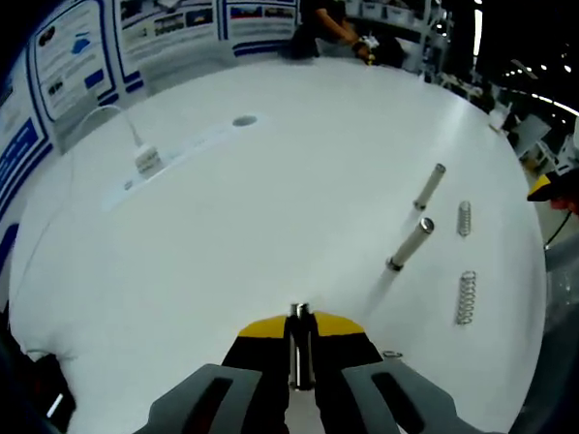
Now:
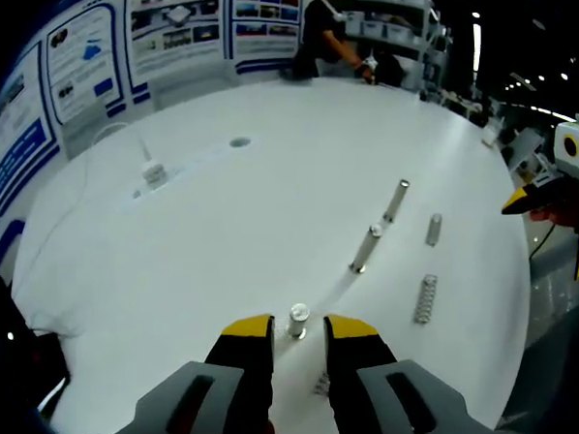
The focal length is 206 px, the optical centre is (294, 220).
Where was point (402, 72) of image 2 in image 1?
[403, 54]
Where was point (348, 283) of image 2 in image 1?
[387, 282]
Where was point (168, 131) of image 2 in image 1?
[163, 114]
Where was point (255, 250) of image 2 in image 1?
[275, 247]
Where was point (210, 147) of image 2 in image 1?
[210, 128]
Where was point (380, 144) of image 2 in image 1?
[396, 125]
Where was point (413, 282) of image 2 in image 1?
[451, 278]
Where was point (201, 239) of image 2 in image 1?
[207, 236]
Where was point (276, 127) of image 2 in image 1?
[283, 105]
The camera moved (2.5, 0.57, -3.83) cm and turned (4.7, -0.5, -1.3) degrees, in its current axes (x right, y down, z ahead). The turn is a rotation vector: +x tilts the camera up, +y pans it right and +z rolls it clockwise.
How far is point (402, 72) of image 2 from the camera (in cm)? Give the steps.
Same point in image 1: (403, 54)
Lens distortion: too large to triangulate
Depth by eye: about 155.1 cm
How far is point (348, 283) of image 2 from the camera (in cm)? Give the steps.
Same point in image 1: (387, 282)
Lens distortion: too large to triangulate
Depth by eye: about 18.5 cm
